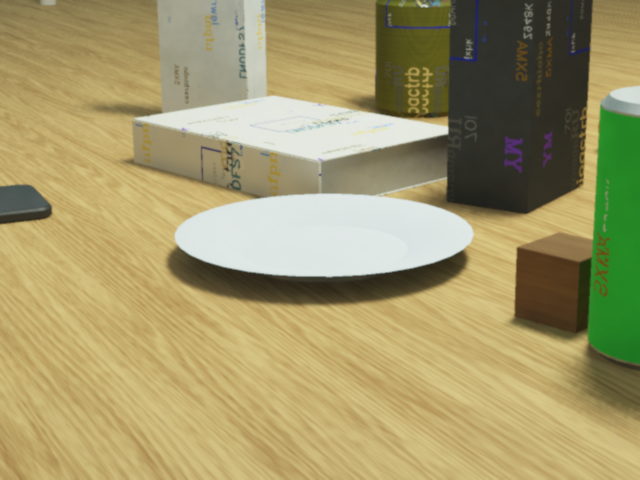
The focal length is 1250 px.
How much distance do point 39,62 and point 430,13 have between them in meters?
0.61

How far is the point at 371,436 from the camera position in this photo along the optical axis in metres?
0.50

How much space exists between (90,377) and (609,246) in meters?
0.24

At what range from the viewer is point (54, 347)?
603 mm

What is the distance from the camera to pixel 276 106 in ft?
3.38

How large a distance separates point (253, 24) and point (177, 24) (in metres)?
0.07

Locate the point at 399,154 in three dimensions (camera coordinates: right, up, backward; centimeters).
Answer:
(5.7, 6.1, -88.8)

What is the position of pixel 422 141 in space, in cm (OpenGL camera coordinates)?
(7.4, 7.1, -90.2)

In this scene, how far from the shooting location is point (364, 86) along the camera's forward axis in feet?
4.40

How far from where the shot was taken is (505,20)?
31.70 inches

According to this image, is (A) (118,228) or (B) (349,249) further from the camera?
(A) (118,228)

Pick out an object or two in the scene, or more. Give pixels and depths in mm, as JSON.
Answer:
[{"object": "book", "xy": [293, 148], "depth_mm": 871}, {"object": "block", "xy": [554, 281], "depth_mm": 616}]

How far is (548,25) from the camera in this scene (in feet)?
2.66

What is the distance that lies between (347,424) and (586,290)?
16.3 cm

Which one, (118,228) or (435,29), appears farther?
(435,29)

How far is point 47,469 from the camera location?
18.84 inches

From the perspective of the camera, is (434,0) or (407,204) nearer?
(407,204)

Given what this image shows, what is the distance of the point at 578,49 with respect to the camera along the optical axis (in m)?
0.86
